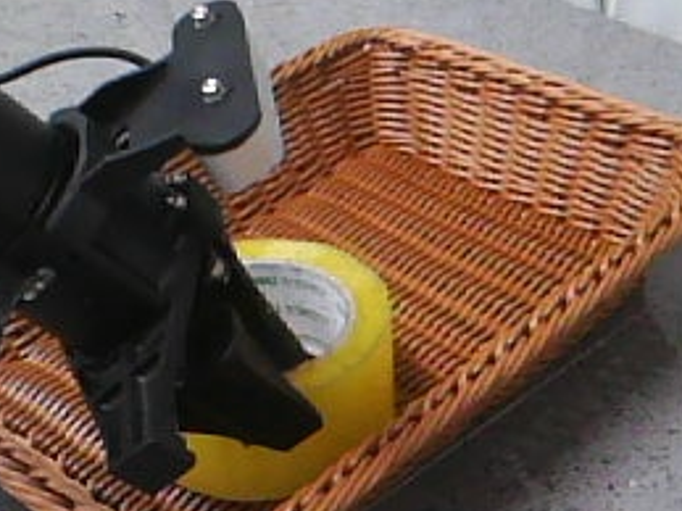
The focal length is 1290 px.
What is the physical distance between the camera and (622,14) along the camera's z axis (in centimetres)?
82.2

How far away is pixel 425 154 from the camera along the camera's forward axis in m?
0.69

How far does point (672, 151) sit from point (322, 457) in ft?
0.74

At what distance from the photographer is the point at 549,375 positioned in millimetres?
561

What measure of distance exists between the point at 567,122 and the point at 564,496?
0.649 ft

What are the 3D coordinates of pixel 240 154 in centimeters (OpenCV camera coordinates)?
(-2.9, -3.0, 37.7)

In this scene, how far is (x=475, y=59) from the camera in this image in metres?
0.66

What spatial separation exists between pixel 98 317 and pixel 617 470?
23.0cm

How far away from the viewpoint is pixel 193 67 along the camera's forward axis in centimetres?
38.6

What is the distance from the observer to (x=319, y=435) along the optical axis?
0.48m

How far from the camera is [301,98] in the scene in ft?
2.20

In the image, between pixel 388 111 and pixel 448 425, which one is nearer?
pixel 448 425

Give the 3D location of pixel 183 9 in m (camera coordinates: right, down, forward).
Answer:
(-0.108, -0.168, 0.884)

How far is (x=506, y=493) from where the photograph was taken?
1.669 feet

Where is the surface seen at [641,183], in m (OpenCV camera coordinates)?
(0.139, -0.033, 0.603)

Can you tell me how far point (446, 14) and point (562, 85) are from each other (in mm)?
239

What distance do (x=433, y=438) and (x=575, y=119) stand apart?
0.744 feet

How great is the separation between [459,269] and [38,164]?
0.901ft

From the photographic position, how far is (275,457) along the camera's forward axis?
0.47m

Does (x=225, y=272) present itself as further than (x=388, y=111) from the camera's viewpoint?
No
